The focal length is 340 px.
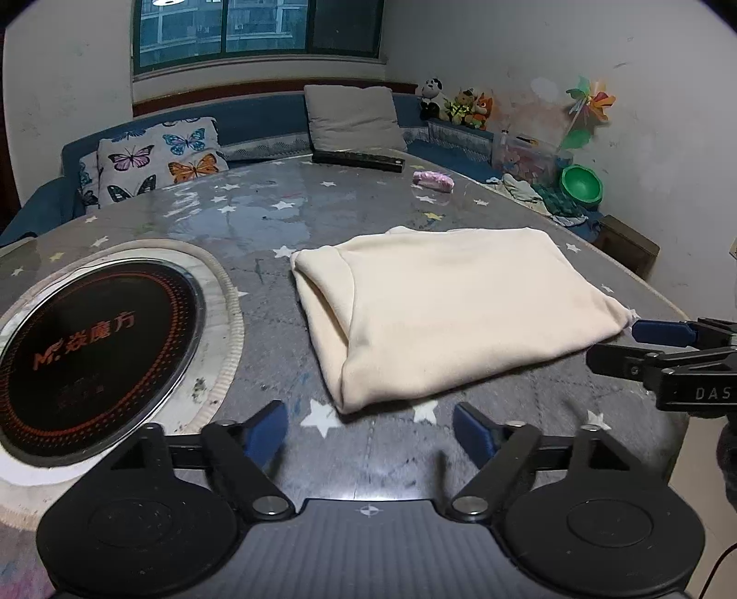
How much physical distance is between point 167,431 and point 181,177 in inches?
53.25

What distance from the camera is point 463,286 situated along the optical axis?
25.0cm

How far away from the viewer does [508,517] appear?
0.054 metres

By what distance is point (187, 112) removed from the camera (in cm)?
126.5

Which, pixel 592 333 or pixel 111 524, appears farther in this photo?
pixel 592 333

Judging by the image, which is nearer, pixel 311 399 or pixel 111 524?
pixel 111 524

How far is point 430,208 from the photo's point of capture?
42.7 cm

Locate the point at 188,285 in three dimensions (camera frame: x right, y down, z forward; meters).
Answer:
(-0.164, -0.034, 0.272)

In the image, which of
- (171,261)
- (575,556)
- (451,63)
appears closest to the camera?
(575,556)

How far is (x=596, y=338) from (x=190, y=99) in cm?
219.3

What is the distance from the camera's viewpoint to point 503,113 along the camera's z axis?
1.768 metres

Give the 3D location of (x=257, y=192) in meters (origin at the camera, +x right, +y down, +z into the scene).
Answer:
(-0.160, -0.183, 0.433)

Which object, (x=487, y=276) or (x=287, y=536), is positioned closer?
(x=287, y=536)

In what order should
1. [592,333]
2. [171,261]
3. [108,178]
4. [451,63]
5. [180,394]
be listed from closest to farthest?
[180,394] → [592,333] → [171,261] → [108,178] → [451,63]

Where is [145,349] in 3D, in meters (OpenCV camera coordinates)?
(-0.168, 0.018, 0.213)

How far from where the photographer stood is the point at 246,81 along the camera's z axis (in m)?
1.799

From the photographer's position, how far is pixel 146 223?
1.172 feet

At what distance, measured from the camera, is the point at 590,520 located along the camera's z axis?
0.047 metres

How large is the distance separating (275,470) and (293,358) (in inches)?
3.07

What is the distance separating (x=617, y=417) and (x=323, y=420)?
20.5 cm

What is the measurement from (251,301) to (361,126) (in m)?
1.864

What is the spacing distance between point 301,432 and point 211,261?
204 millimetres

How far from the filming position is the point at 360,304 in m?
0.221
